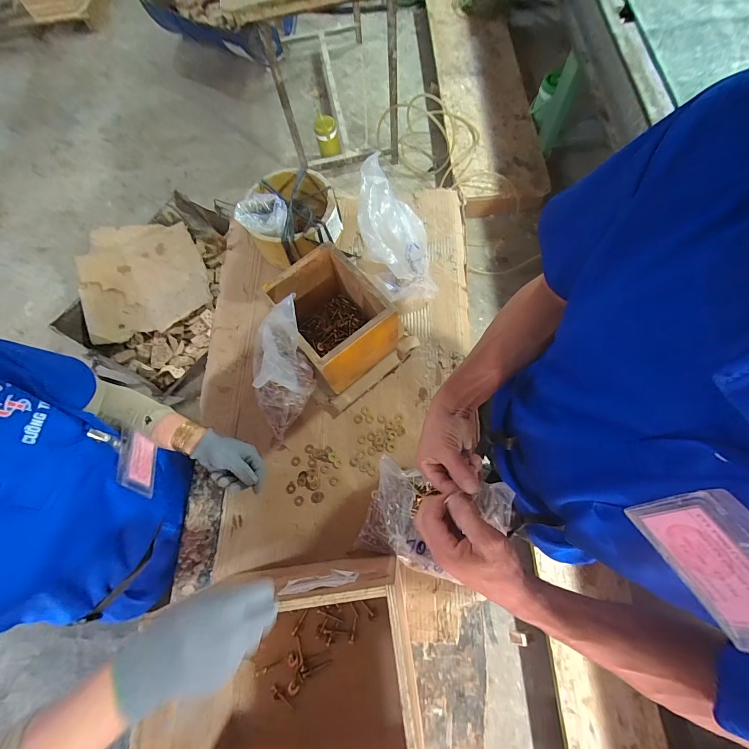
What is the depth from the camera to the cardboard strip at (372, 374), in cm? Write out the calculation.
Opposite edges: (333, 408), (417, 338)
Actual size across the line of sight ≈ 24.2 cm
Size in the image = √((417 − 333)² + (408 − 338)²) = 109 px
Focal length ≈ 340 px
Distance from the camera = focal length × actual size ÷ size in the image = 340 × 24.2 ÷ 109 = 75.5 cm
